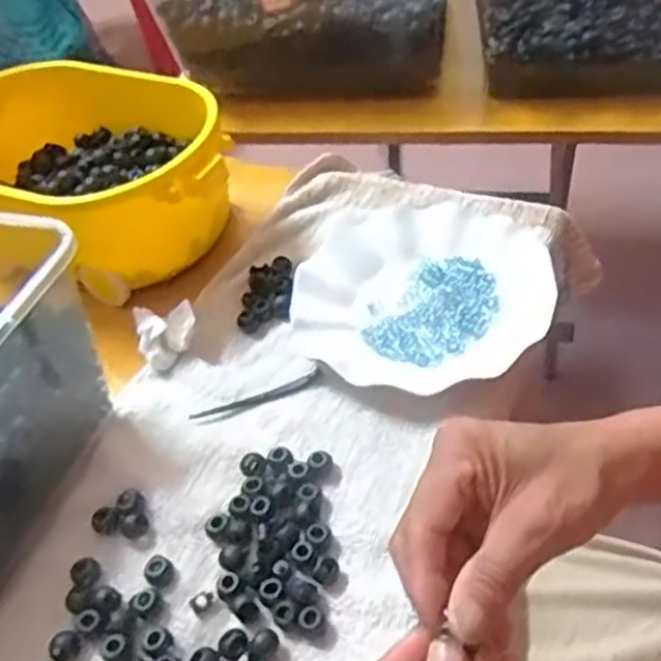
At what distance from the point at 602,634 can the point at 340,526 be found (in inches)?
6.56

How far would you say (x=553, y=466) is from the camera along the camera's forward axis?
1.088 ft

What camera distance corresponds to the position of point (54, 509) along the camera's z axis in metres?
0.490

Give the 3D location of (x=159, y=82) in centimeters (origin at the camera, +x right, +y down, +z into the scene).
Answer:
(-13.3, -19.8, 66.1)

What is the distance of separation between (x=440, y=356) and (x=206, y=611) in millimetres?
214

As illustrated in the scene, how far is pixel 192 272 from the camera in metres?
0.667

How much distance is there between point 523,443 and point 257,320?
290 millimetres

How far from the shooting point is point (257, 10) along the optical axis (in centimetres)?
75.6

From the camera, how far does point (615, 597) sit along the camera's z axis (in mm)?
453

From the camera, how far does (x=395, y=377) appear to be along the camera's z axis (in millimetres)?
513

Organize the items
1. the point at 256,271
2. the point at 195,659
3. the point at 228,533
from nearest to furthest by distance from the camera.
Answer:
the point at 195,659 < the point at 228,533 < the point at 256,271

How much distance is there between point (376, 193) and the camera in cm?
67.9

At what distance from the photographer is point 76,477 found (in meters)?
0.505

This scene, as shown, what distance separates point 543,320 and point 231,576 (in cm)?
24.9

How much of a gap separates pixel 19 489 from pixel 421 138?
47.3 cm

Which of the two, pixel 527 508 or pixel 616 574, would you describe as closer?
pixel 527 508

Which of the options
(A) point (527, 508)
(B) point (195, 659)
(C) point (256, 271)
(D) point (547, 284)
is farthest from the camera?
(C) point (256, 271)

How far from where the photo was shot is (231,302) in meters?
0.600

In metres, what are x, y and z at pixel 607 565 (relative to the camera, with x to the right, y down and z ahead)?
(0.175, 0.148, 0.475)

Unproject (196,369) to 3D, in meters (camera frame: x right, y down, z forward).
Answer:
(-0.089, 0.027, 0.562)

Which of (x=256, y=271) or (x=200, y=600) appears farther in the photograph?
(x=256, y=271)

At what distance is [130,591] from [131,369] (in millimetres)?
187

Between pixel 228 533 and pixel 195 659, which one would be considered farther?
pixel 228 533
